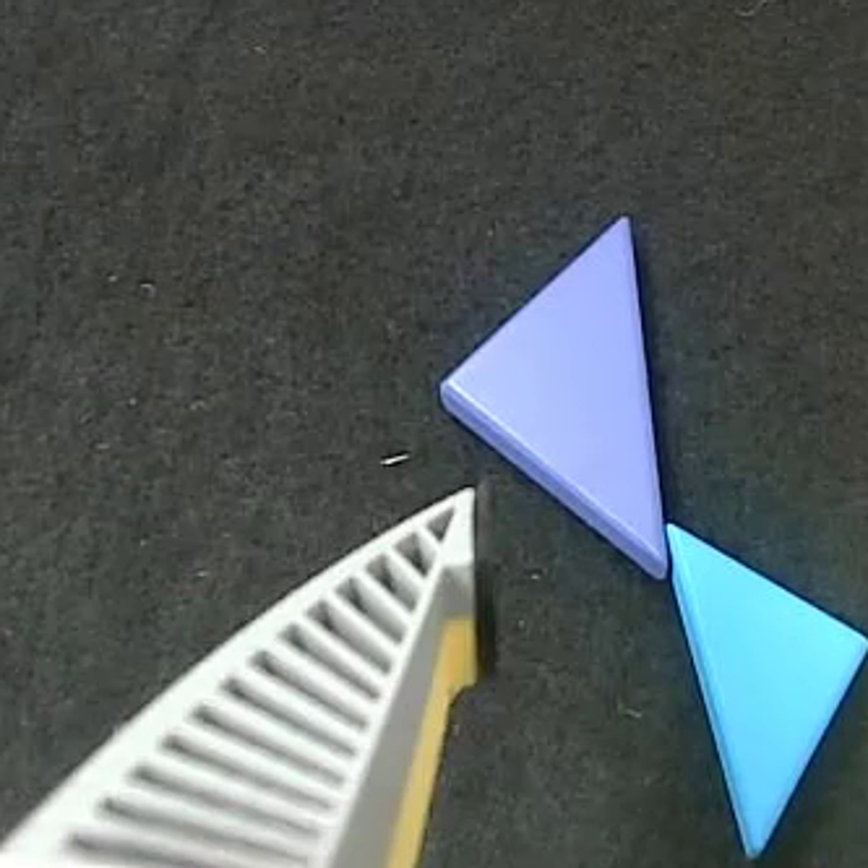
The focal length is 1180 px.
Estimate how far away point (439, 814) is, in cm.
17.0
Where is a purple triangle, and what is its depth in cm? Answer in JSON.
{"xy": [574, 394], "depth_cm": 19.5}
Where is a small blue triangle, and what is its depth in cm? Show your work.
Pixel: (762, 676)
Opposite edges: (703, 694), (866, 650)
Apparent span = sqrt((866 - 703)**2 + (694 - 650)**2) = 169 px
Real span ~ 2.5 cm
Depth = focal length * real span / apparent span = 1180 * 2.5 / 169 = 17.5 cm
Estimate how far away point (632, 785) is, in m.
0.171
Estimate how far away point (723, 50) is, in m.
0.242
